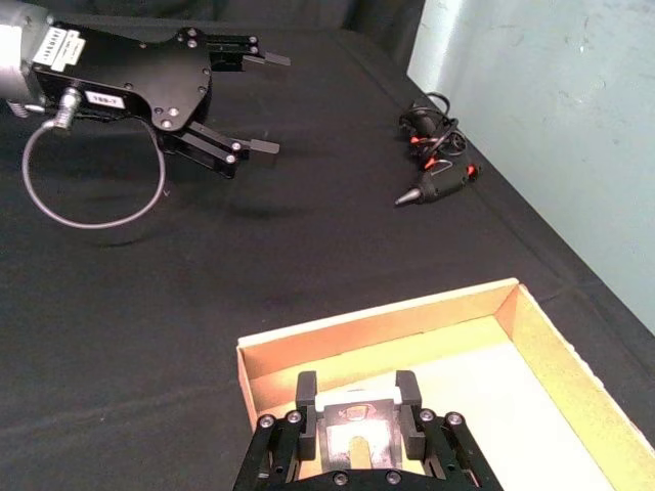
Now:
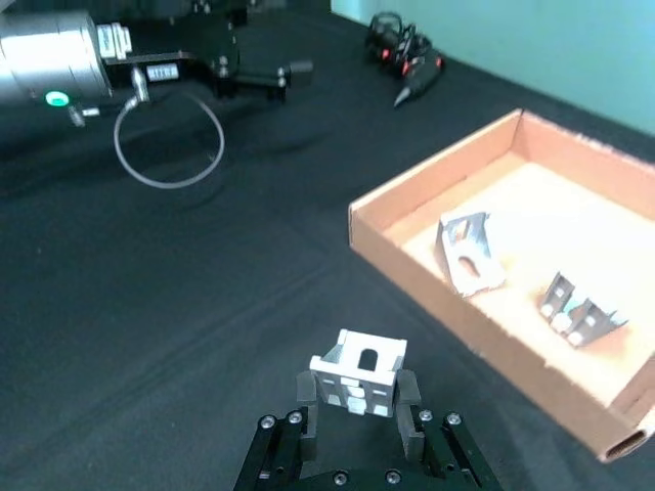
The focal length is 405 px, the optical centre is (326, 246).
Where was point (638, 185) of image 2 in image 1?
[618, 444]
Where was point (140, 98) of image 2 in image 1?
[58, 122]
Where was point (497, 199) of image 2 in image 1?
[444, 379]
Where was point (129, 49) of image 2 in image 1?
[72, 62]
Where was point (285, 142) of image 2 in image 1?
[253, 203]
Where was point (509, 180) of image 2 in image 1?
[472, 356]
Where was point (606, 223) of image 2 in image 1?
[560, 471]
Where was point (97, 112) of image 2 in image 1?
[40, 109]
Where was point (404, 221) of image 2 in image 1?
[319, 364]
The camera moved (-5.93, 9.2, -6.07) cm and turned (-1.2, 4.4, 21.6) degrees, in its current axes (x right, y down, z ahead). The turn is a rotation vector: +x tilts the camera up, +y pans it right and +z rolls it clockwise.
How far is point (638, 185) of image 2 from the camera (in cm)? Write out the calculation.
Same point in image 1: (618, 444)
Lens distortion: small
Corrected for the turn = (618, 444) rotated by (1.2, -4.4, -21.6) degrees = (618, 315)
Shift in y = 315 − 185 = 130 px
Pixels from centre = 315 − 246 = 69 px
Depth = (focal length × move down − pixels from centre × move ahead) ÷ shift = (405 × 9.2 − 69 × (-6.07)) ÷ 130 = (3726 − (-418.83)) ÷ 130 = 4144.83 ÷ 130 = 31.9 cm
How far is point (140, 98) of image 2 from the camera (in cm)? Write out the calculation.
Same point in image 1: (58, 122)
Lens distortion: small
Corrected for the turn = (58, 122) rotated by (1.2, -4.4, -21.6) degrees = (-21, 226)
Shift in x = -21 − 140 = -161 px
Pixels from centre = -21 − 326 = -347 px
Depth = (focal length × move right − pixels from centre × move ahead) ÷ shift = (405 × (-5.93) − (-347) × (-6.07)) ÷ (-161) = (-2401.65 − 2106.29) ÷ (-161) = -4507.94 ÷ (-161) = 28.0 cm
